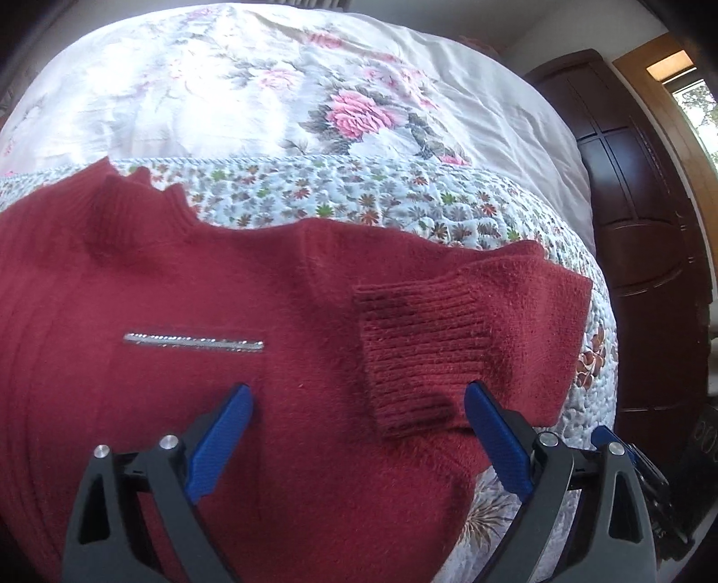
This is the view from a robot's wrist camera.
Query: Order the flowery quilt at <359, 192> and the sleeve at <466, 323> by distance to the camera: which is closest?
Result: sleeve
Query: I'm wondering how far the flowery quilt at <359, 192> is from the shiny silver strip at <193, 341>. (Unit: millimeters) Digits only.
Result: 168
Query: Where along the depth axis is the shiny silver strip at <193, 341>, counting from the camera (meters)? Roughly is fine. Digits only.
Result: 0.12
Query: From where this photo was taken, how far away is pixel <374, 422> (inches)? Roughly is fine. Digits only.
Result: 5
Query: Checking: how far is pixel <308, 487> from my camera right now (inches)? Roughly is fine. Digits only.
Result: 4
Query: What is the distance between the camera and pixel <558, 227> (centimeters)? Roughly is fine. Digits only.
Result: 24
